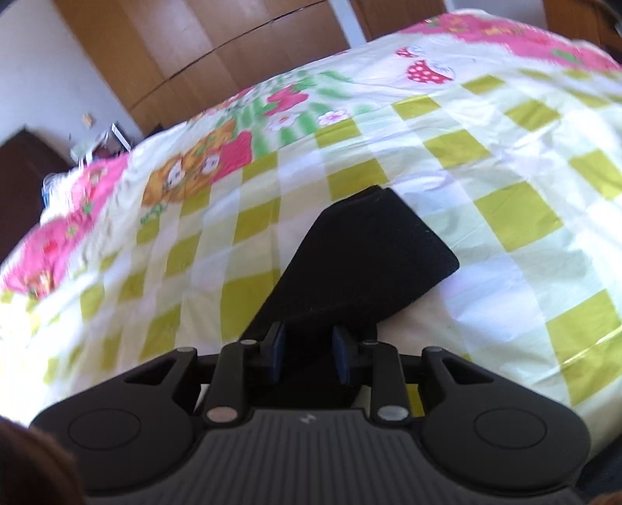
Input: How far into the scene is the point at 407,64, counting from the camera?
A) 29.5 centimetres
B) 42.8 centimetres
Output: B)
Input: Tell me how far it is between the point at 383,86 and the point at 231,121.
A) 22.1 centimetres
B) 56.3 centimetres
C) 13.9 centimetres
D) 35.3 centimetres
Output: D)
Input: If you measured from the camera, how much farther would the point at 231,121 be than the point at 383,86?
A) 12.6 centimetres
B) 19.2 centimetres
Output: B)
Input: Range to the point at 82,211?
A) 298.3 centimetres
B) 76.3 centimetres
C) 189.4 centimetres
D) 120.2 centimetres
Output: B)
